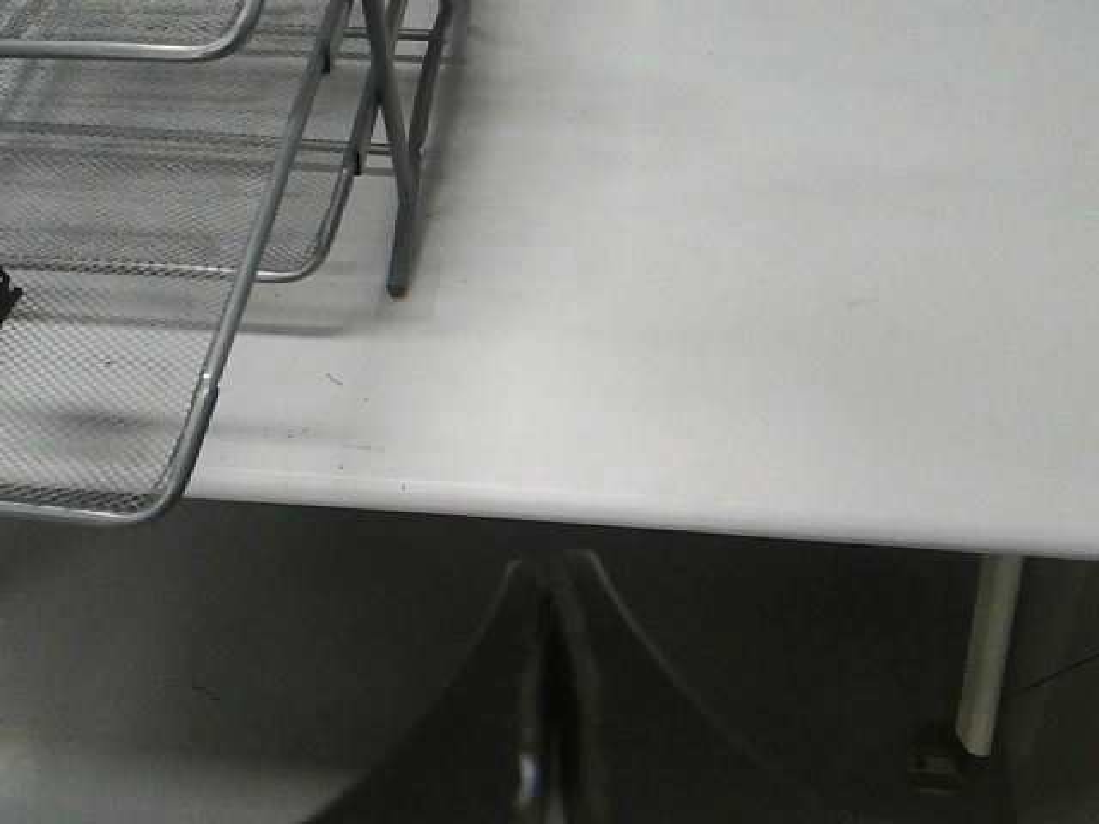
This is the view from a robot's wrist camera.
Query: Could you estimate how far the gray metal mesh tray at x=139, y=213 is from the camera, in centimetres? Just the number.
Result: 47.5
